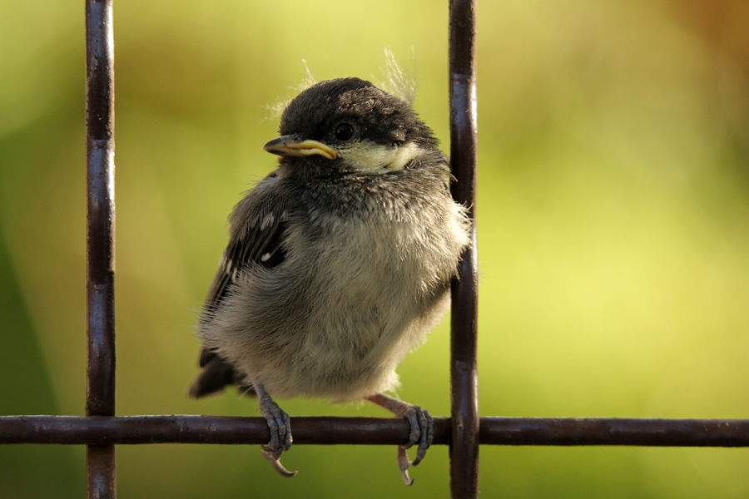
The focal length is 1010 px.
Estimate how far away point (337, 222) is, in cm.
17.4
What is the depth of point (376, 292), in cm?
17.1
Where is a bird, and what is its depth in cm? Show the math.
Position in the image: (335, 264)
Edges: (275, 466), (385, 94)
Apparent size = sqrt((385 - 275)^2 + (466 - 94)^2) = 388 px
Real size: about 7.0 cm
Depth = focal length * real size / apparent size = 1010 * 7.0 / 388 = 18.2 cm
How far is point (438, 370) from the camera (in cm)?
19.4
